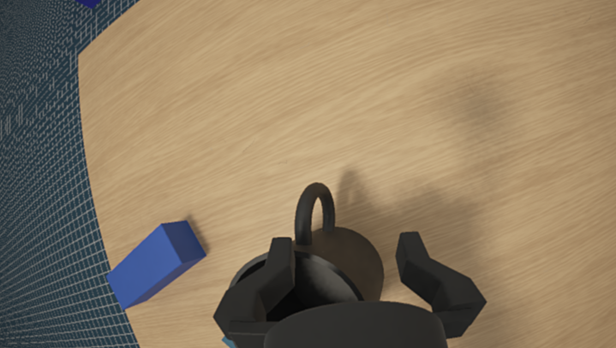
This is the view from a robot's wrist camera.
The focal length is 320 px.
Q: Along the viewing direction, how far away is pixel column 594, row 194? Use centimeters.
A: 20.6 centimeters
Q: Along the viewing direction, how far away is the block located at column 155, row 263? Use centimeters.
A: 27.8 centimeters
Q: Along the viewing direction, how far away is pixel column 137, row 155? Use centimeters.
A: 34.3 centimeters
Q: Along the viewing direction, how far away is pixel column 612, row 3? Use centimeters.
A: 19.6 centimeters
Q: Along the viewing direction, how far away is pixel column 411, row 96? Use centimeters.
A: 25.9 centimeters
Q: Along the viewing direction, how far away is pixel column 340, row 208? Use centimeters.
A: 27.2 centimeters
